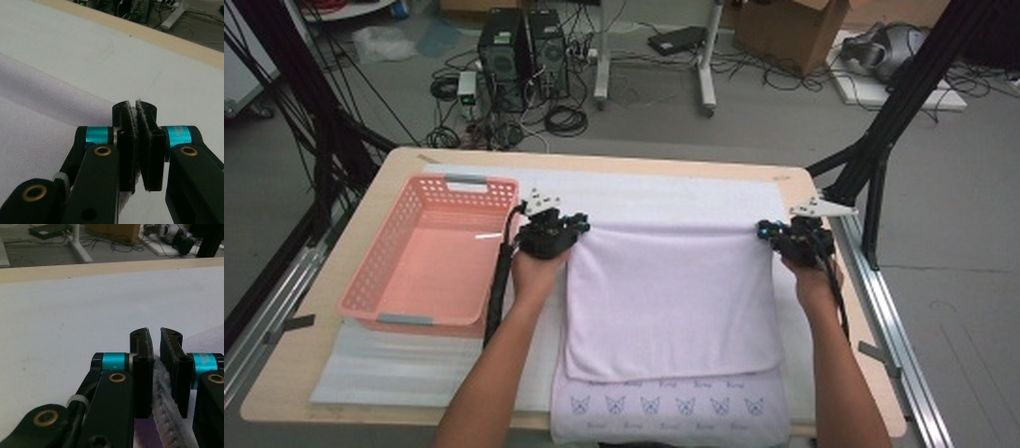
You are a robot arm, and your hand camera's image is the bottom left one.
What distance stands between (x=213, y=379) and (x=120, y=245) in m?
2.254

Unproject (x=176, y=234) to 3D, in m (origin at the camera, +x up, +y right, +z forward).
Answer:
(1.110, 0.709, 2.158)

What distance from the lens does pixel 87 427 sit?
51mm

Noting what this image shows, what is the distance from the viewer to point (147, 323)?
24.2 cm

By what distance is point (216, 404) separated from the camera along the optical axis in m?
0.054

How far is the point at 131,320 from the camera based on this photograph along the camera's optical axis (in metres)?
0.243

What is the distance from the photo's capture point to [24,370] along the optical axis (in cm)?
17.7

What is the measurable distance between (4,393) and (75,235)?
1.851 m

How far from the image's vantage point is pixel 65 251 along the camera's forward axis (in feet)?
5.908

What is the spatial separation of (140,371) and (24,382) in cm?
12.5

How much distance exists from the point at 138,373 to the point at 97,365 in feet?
0.055

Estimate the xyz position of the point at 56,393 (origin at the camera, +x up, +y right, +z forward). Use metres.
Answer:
(-0.045, -0.043, 0.166)

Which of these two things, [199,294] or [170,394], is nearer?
[170,394]

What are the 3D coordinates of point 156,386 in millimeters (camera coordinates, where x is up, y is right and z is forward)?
(-21, 19, 85)

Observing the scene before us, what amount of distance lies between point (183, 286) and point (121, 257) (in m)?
1.708

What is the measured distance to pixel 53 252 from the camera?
1.756 m

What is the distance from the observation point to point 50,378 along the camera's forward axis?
6.89 inches

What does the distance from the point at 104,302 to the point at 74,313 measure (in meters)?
0.044

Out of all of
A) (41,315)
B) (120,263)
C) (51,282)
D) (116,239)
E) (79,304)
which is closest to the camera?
(41,315)

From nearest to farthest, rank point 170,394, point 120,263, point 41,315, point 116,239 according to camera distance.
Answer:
point 170,394
point 41,315
point 120,263
point 116,239

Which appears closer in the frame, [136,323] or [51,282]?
[136,323]

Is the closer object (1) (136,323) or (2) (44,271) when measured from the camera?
(1) (136,323)

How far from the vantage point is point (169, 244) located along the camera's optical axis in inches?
88.60
